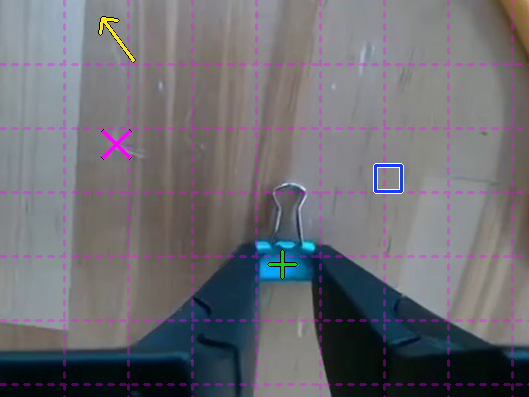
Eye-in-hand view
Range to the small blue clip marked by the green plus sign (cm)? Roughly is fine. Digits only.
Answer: 10
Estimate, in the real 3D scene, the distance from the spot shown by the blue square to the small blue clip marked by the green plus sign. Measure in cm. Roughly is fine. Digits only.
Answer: 3
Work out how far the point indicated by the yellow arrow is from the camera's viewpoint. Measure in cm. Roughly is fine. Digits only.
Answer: 9
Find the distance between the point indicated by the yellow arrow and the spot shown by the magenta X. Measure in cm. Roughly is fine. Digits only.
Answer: 3
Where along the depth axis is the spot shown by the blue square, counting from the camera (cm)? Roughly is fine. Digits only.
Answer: 11
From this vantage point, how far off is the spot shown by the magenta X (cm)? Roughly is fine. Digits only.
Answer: 10
